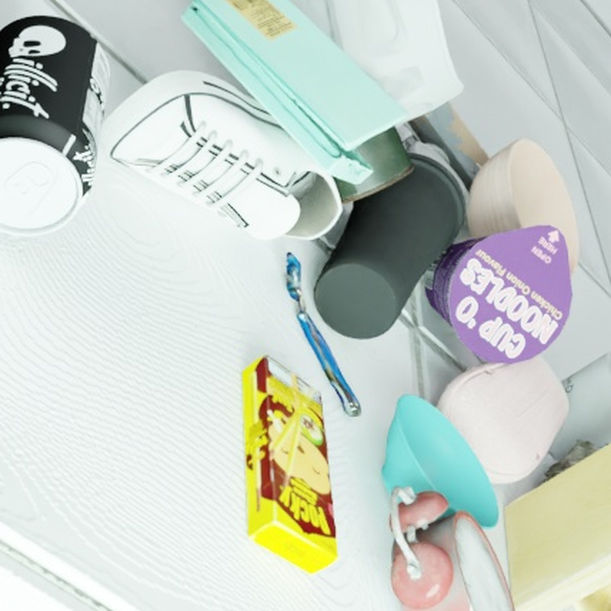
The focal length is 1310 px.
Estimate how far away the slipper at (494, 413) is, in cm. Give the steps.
Opposite edges: (466, 370), (537, 468)
True size parallel to the image plane ≈ 11.1 cm
Apparent size = sqrt((537 - 466)^2 + (468 - 370)^2) = 121 px
Distance = focal length * true size / apparent size = 1310 * 11.1 / 121 = 120.2 cm
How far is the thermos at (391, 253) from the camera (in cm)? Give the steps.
Opposite edges: (445, 160), (324, 322)
True size parallel to the image plane ≈ 17.8 cm
Apparent size = sqrt((445 - 324)^2 + (322 - 160)^2) = 202 px
Distance = focal length * true size / apparent size = 1310 * 17.8 / 202 = 115.4 cm
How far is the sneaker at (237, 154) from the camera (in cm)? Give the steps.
Opposite edges: (122, 101), (339, 219)
True size parallel to the image plane ≈ 18.7 cm
Apparent size = sqrt((339 - 122)^2 + (219 - 101)^2) = 247 px
Distance = focal length * true size / apparent size = 1310 * 18.7 / 247 = 99.2 cm
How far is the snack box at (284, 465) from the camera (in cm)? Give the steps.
Opposite edges: (274, 362), (295, 566)
True size parallel to the image plane ≈ 13.9 cm
Apparent size = sqrt((295 - 274)^2 + (566 - 362)^2) = 205 px
Distance = focal length * true size / apparent size = 1310 * 13.9 / 205 = 88.8 cm
